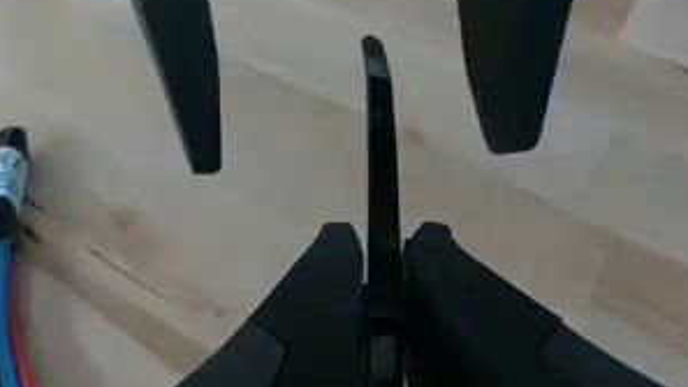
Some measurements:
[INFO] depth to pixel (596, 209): 0.21 metres
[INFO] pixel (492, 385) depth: 0.07 metres
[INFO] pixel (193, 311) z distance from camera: 0.18 metres
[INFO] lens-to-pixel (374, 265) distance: 0.09 metres
